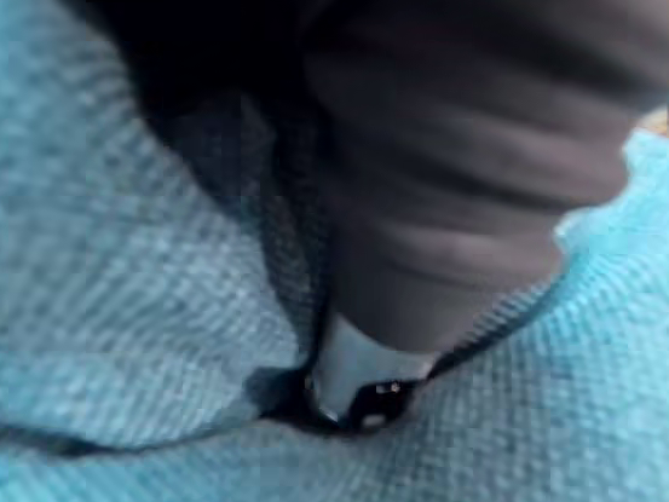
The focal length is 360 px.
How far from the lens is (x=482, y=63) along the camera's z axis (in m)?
0.07

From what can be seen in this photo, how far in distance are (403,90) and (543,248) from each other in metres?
0.04

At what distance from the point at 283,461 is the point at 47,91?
0.09 m

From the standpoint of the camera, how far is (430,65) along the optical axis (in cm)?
8.0

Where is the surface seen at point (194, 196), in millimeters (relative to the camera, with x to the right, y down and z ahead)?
(-34, -13, 88)

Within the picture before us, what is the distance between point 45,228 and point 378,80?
8.3 cm

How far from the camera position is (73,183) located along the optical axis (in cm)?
8.5

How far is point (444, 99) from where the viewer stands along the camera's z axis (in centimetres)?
8.2

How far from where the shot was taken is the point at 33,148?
83 millimetres

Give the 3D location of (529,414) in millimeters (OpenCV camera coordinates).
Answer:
(38, 32, 71)

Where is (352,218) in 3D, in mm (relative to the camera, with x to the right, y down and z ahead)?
(3, -6, 71)

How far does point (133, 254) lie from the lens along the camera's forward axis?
0.08 meters

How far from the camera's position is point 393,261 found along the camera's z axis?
7.3 centimetres

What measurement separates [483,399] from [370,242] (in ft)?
0.14

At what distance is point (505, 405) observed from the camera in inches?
2.93

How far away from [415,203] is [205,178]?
1.83 inches

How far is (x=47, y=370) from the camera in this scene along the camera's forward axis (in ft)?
0.23

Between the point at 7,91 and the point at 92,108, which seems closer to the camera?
the point at 7,91

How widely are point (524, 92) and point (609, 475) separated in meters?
0.07
